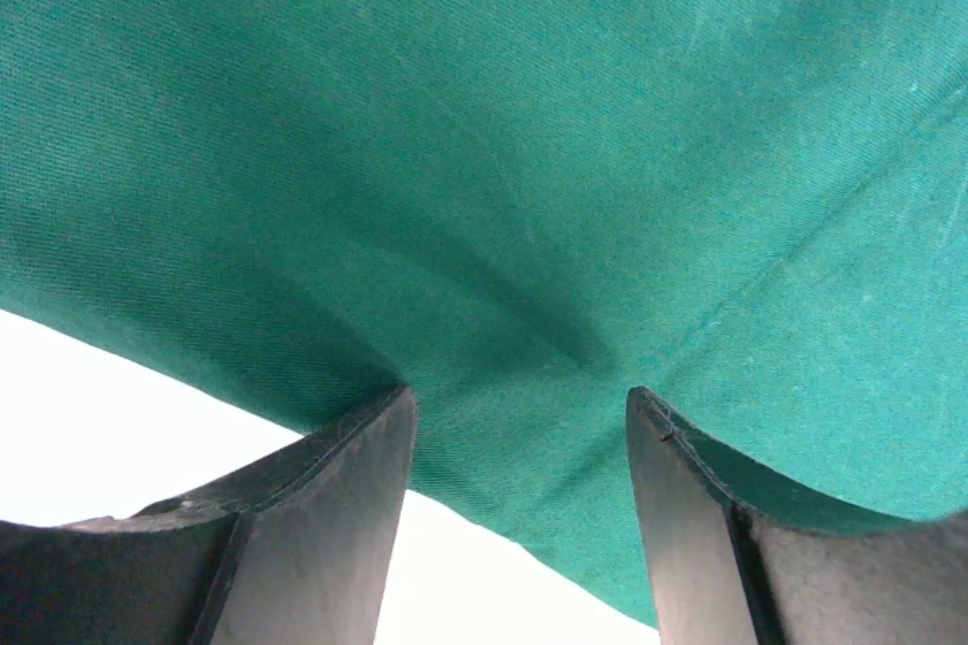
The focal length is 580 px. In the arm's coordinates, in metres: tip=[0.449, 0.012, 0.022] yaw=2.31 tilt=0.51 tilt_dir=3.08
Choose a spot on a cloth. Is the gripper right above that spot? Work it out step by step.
Cloth: pixel (748, 204)
Where the gripper would land: (507, 378)
Gap right in the picture ~ 0.067 m
Gap up in the picture ~ 0.041 m
Picture right, in the arm's axes = (cos(yaw), sin(yaw)) = (cos(2.31), sin(2.31)) = (-0.674, 0.739)
Picture up, in the arm's axes = (-sin(yaw), cos(yaw)) = (-0.739, -0.674)
Move = gap right * picture right + gap up * picture up = 0.067 * (-0.674, 0.739) + 0.041 * (-0.739, -0.674) = (-0.075, 0.022) m
Goal = tip + move = (0.449, 0.012) + (-0.075, 0.022) = (0.374, 0.034) m
Distance to move = sqrt((-0.075)**2 + 0.022**2) = 0.078 m
Lined up (within 0.02 m)? 0.078 >= 0.02, so no
